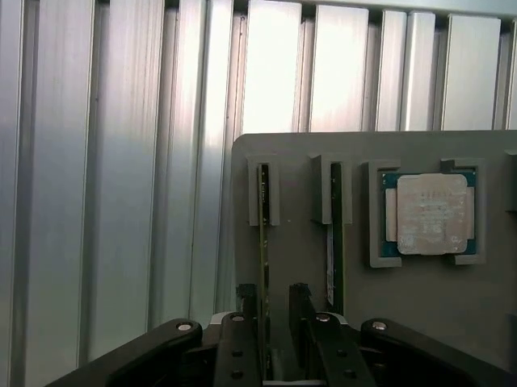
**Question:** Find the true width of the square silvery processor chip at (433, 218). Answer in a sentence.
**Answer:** A gripper closing on the square silvery processor chip at (433, 218) needs an opening of about 40 millimeters.

